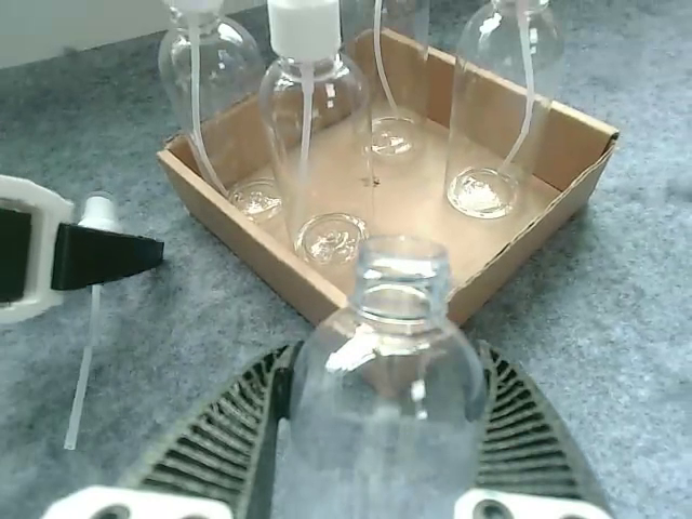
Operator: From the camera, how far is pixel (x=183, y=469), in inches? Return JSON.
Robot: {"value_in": 3.3}
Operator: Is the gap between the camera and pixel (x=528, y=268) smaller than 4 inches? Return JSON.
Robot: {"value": false}
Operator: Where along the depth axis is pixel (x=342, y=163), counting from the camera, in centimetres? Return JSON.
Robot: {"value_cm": 18.9}
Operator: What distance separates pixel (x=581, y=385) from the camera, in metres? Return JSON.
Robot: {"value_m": 0.195}
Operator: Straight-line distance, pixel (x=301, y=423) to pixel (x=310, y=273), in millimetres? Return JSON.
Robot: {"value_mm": 79}
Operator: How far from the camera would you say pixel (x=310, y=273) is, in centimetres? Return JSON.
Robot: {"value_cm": 18.2}
